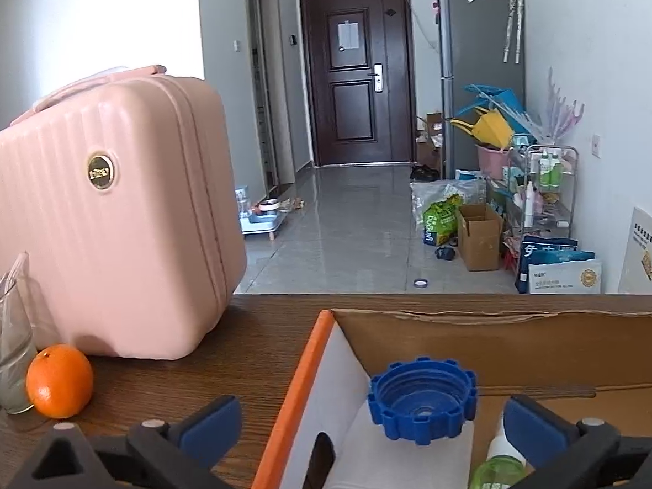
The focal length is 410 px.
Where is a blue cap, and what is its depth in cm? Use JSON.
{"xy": [423, 401], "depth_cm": 20.1}
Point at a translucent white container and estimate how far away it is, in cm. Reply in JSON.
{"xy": [377, 473], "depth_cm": 17.5}
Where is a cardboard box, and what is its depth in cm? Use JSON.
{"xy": [481, 224], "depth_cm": 199.2}
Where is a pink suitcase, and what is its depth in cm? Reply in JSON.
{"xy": [110, 182], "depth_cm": 23.6}
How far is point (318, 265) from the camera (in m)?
2.31
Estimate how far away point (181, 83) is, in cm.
27.5
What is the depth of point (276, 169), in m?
3.62
